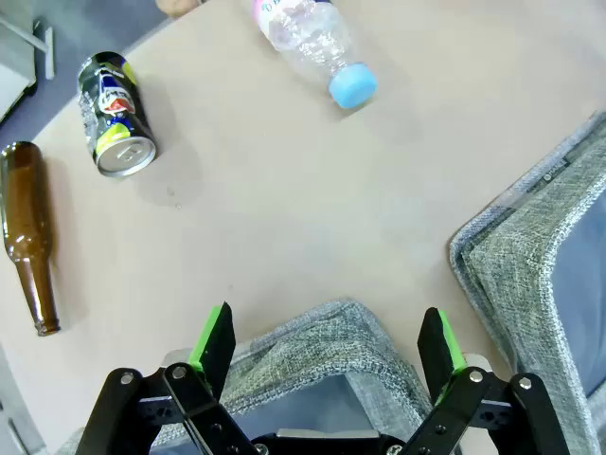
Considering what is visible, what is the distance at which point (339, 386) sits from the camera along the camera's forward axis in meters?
0.228

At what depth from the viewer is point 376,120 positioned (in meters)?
0.247

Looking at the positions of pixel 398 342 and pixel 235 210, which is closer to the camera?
pixel 398 342

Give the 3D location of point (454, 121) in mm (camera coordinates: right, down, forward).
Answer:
(116, -85, 237)

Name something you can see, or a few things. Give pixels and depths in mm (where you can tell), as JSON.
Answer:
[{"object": "brown glass bottle", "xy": [28, 232]}, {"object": "clear bottle", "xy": [312, 43]}, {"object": "black can", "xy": [116, 116], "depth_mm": 233}]

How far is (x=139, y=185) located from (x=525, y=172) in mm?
319

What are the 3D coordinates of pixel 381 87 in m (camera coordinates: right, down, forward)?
(0.061, -0.113, 0.248)

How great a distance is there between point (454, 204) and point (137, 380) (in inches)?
8.84

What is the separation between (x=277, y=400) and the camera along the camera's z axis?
23.5cm

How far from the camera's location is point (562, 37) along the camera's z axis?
22.4 centimetres

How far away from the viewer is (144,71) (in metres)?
0.286

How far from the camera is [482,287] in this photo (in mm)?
200

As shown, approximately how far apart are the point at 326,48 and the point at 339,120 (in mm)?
57

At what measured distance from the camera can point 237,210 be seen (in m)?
0.257

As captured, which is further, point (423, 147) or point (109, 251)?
point (109, 251)

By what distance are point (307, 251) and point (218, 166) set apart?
0.098 meters

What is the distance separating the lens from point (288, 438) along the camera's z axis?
7.7 cm
